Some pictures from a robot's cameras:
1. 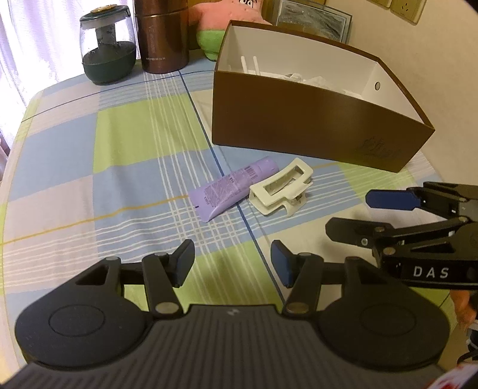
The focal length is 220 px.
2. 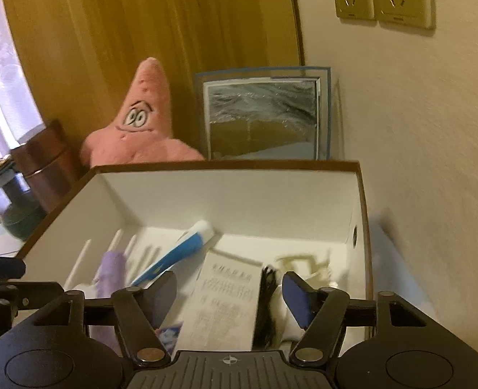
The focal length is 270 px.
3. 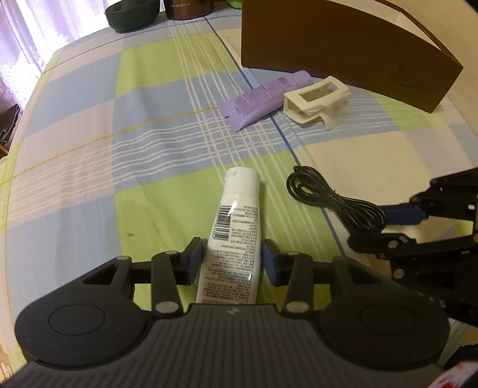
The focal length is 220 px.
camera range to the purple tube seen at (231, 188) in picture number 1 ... 259 mm
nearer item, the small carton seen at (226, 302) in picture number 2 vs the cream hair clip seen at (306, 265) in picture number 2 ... the small carton
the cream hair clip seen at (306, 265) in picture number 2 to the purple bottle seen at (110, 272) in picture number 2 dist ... 217 mm
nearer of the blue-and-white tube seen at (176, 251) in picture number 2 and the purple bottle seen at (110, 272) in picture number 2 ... the purple bottle
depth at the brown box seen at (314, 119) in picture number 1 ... 257 mm
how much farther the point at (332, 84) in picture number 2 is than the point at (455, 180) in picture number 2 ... 192 mm
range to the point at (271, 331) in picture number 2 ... 229 mm
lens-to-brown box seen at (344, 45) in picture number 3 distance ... 207 mm
